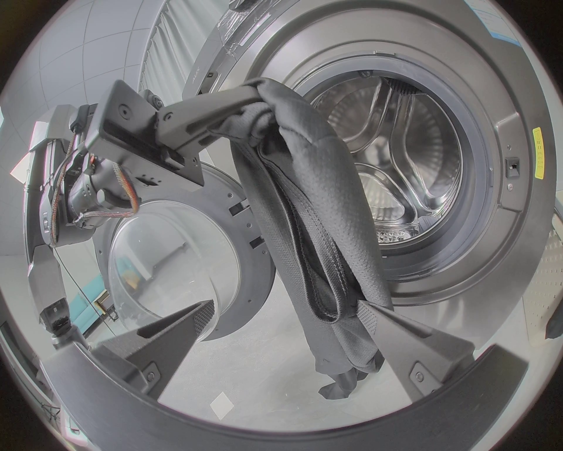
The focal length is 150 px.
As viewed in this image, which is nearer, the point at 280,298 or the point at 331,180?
the point at 331,180

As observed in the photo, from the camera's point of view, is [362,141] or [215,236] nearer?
[215,236]

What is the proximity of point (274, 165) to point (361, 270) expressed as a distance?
8.3 centimetres

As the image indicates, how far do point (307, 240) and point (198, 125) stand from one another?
0.106 m

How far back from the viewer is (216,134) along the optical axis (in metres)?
0.087

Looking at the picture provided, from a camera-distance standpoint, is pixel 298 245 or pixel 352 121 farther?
pixel 352 121

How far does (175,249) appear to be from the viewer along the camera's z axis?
27.7cm

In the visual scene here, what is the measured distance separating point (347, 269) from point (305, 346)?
0.547 m

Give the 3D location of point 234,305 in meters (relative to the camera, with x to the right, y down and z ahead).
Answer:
(-0.115, 0.194, 0.332)

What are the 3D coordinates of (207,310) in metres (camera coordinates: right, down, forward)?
(-0.051, 0.058, 0.089)

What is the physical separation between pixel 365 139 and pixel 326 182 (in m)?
0.437

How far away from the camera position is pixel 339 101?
14.15 inches

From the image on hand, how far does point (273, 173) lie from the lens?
10.1cm

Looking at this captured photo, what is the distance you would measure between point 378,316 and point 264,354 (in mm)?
621

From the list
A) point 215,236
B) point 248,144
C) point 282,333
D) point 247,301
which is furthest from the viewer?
point 282,333

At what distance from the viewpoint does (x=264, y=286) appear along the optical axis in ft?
1.112

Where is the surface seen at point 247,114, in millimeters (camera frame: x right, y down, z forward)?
(-20, -65, 76)

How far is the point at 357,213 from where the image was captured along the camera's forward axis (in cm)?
6.7

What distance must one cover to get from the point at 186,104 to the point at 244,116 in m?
0.042

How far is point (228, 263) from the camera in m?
0.308

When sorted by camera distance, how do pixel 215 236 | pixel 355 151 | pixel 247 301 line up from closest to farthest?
pixel 215 236 < pixel 247 301 < pixel 355 151

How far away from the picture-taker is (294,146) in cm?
6.5

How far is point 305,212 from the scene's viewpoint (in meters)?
0.095
